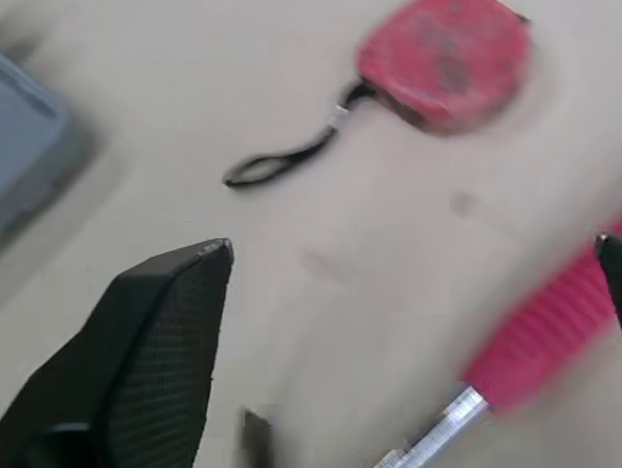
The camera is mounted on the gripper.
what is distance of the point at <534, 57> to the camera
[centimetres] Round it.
21 cm
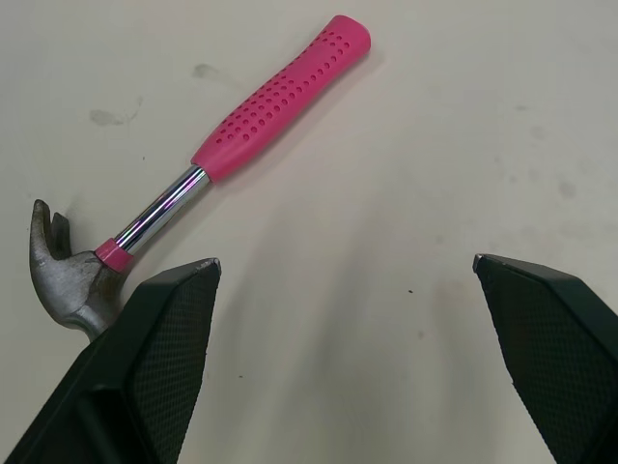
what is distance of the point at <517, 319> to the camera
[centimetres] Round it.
8 cm
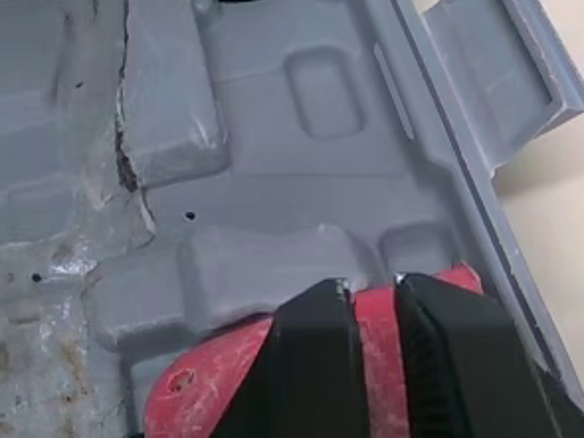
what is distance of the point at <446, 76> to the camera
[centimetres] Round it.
15 cm
